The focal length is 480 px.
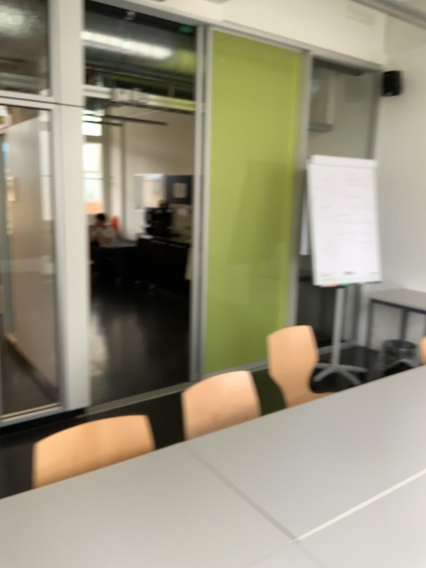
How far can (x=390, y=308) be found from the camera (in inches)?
179

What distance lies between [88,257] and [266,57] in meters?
2.23

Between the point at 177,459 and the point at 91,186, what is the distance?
2.14 meters

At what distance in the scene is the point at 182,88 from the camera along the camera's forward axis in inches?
172

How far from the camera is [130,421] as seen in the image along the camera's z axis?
1744 mm

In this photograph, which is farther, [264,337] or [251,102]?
[264,337]

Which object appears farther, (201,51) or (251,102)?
(251,102)

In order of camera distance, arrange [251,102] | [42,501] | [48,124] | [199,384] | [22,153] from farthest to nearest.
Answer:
[22,153]
[251,102]
[48,124]
[199,384]
[42,501]

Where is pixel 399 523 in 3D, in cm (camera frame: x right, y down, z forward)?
(52, 69, 134)

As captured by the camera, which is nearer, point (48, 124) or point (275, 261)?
point (48, 124)

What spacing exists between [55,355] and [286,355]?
2.03 metres

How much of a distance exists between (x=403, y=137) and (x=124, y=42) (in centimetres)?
288

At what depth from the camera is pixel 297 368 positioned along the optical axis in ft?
9.48

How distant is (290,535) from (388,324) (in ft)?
12.0

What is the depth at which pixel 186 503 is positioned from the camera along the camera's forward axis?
1.39 m

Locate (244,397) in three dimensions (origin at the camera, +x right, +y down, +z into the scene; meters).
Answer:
(0.15, 0.54, 2.18)

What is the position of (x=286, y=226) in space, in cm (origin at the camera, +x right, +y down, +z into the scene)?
(69, -48, 442)

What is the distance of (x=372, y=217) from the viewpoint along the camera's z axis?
13.9 ft

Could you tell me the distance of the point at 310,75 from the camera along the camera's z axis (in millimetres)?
4762

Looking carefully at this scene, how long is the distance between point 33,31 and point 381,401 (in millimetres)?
3089

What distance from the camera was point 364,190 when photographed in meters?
4.16

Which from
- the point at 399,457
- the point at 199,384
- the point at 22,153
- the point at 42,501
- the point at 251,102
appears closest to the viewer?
the point at 42,501

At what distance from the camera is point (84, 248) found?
3340 mm
